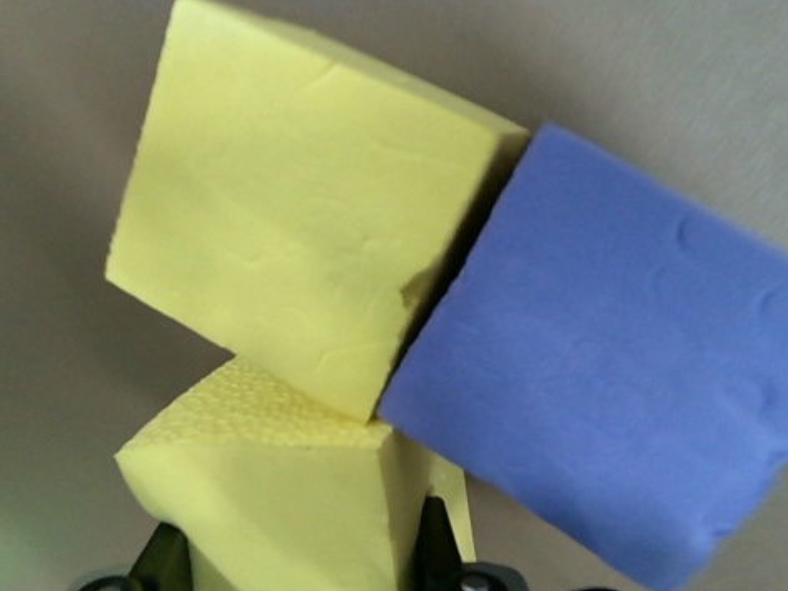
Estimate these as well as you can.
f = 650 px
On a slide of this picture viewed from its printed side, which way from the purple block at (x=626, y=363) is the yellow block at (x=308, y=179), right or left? left
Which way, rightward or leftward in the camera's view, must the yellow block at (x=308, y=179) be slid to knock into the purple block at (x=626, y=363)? rightward
